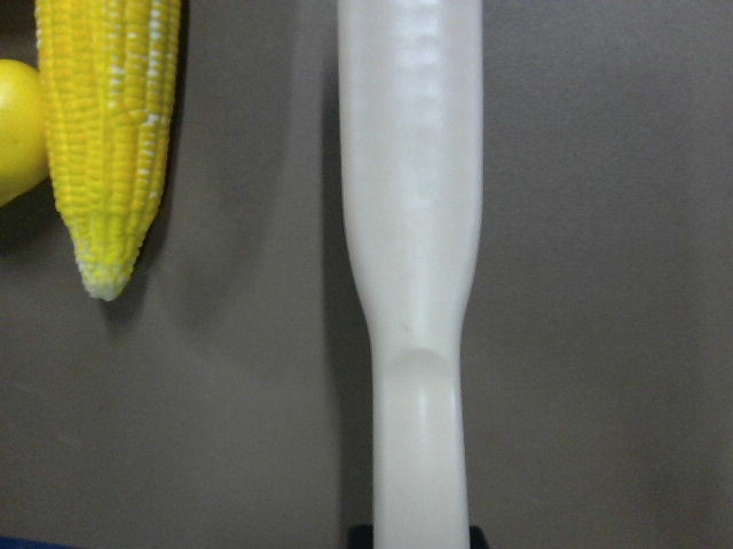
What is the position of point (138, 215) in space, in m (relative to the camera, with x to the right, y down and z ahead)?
(-0.090, -0.023, 0.208)

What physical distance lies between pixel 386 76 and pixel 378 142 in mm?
18

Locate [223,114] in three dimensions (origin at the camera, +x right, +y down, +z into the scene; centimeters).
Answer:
(-6.2, -6.8, 22.9)

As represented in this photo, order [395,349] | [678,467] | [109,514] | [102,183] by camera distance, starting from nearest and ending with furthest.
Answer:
[395,349] → [102,183] → [678,467] → [109,514]

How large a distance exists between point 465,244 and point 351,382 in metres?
0.107

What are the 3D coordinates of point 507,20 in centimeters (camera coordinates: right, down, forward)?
(5.6, -10.1, 21.2)

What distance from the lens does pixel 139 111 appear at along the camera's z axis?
0.197m

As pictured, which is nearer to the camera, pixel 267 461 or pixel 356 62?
pixel 356 62

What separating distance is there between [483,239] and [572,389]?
7.2 cm

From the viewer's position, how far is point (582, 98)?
21.0cm

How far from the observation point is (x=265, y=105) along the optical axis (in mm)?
227

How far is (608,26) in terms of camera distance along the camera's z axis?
20.7 centimetres

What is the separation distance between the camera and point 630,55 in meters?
0.207

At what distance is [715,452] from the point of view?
21.3 centimetres

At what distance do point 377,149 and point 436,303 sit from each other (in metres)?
0.045

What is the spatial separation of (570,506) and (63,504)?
23.5 centimetres

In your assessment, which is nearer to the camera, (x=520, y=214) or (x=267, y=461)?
(x=520, y=214)

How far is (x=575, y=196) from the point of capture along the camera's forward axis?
21.3 cm

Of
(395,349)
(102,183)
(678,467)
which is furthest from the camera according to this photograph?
(678,467)

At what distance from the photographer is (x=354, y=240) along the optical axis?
0.485 ft

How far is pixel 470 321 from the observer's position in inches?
8.76

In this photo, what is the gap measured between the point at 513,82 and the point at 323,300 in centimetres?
11.9

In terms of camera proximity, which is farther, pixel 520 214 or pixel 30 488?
pixel 30 488
